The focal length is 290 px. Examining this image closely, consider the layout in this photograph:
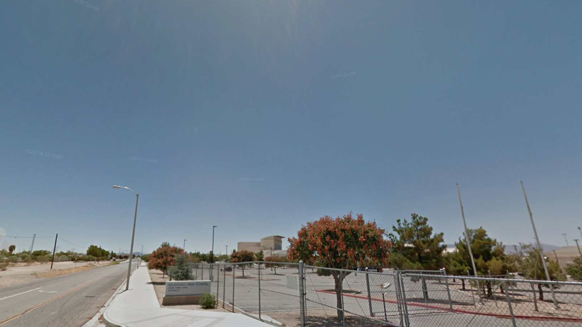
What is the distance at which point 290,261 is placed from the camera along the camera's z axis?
15300mm

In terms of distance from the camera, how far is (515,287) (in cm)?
2529

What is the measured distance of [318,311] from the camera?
1510cm

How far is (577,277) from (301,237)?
60.6 ft

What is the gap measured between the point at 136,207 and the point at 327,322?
64.5 feet

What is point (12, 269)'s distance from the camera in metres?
56.0

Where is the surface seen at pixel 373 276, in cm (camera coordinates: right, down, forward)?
(934, 1289, 3250)

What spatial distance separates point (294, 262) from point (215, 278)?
2887cm

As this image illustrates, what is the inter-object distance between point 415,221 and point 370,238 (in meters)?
16.5

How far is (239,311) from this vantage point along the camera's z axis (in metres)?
13.8

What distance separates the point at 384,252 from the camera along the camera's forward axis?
12299 mm

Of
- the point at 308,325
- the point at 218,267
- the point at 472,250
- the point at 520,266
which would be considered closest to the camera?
the point at 308,325

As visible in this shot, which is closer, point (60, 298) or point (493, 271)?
point (60, 298)

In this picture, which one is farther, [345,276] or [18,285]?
[18,285]

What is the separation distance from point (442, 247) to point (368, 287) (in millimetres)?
17264

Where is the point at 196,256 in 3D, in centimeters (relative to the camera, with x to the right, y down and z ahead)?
(-1698, 1719, 5234)

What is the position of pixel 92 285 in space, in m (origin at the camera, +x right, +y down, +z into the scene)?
(-18.68, 11.70, 27.40)

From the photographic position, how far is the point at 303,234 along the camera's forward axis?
1303cm

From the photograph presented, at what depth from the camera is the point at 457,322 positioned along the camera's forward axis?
45.4ft

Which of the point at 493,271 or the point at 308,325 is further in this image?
the point at 493,271

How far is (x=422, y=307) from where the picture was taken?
17.9 meters

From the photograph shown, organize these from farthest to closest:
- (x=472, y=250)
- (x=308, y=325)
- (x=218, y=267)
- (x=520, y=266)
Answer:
(x=472, y=250)
(x=520, y=266)
(x=218, y=267)
(x=308, y=325)

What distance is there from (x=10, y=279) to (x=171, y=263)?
20.6 m
